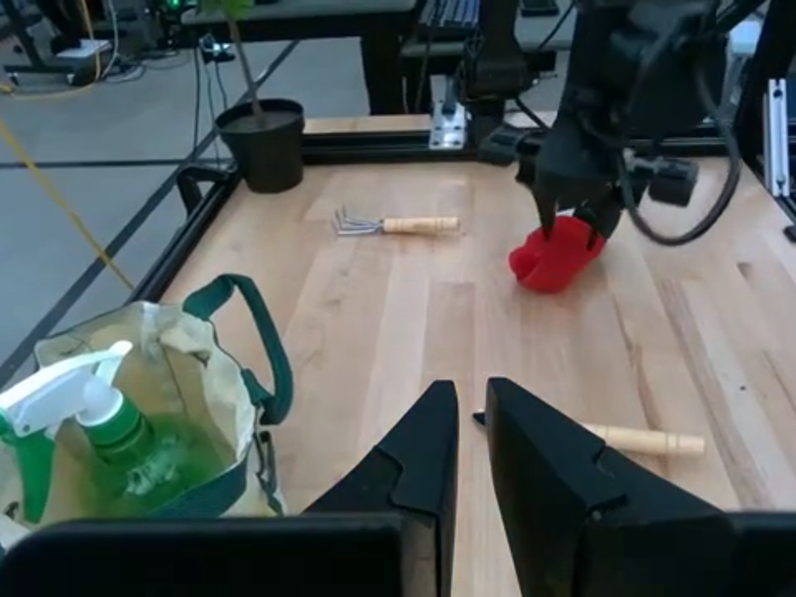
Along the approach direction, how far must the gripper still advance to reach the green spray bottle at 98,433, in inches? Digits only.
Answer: 7.1
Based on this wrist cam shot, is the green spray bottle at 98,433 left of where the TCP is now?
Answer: Yes
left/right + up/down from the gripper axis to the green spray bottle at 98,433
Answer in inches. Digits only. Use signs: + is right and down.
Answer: -8.0, 5.1
